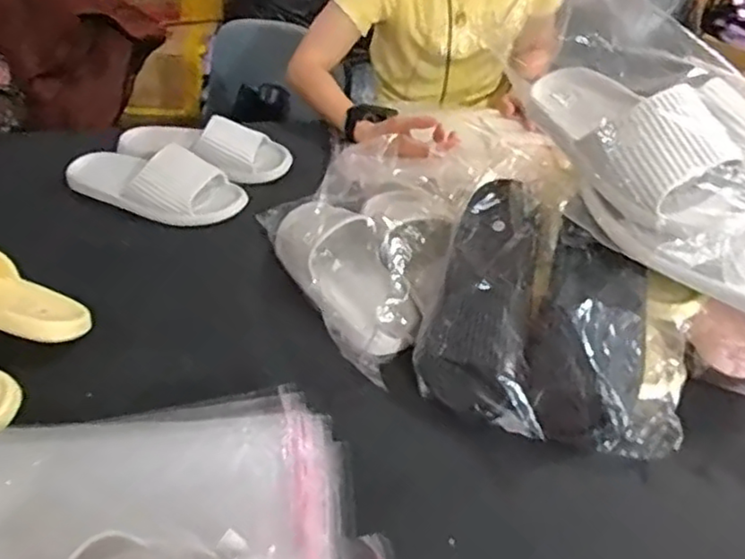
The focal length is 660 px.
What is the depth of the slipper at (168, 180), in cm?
96.1
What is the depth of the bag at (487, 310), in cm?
67.7
